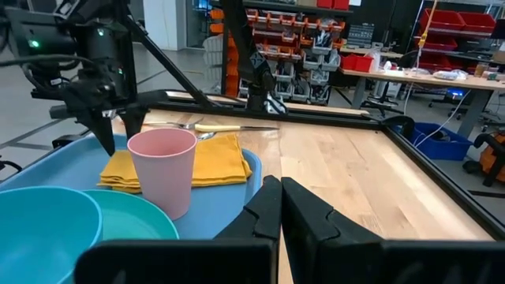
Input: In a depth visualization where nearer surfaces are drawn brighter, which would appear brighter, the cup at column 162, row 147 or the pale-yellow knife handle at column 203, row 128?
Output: The cup.
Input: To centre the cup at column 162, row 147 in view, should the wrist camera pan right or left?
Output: Left.
